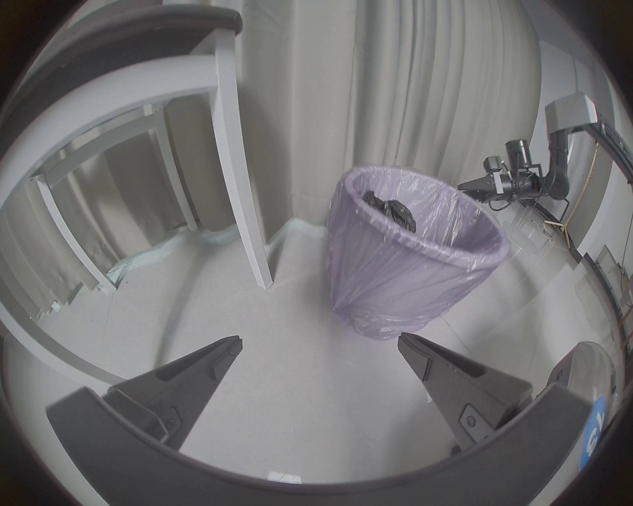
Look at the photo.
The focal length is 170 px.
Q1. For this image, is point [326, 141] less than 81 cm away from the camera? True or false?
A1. True.

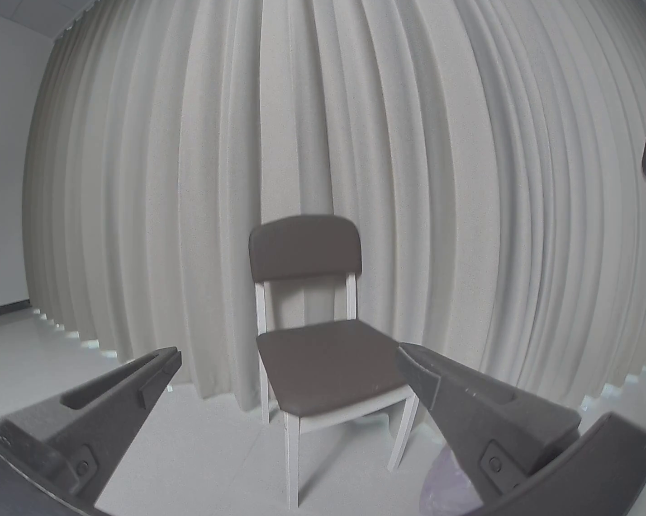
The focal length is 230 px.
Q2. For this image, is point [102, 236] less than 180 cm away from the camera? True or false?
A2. True.

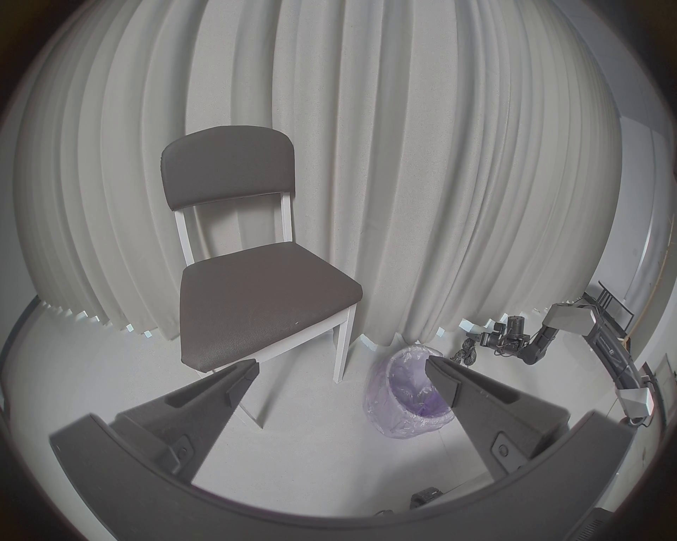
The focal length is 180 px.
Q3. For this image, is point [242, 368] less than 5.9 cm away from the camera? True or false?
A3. False.

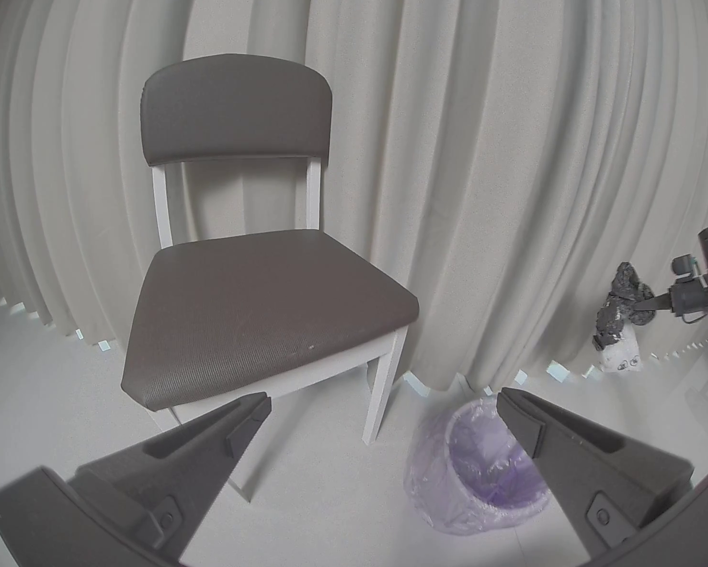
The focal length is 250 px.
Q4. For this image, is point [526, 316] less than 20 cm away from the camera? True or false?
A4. False.

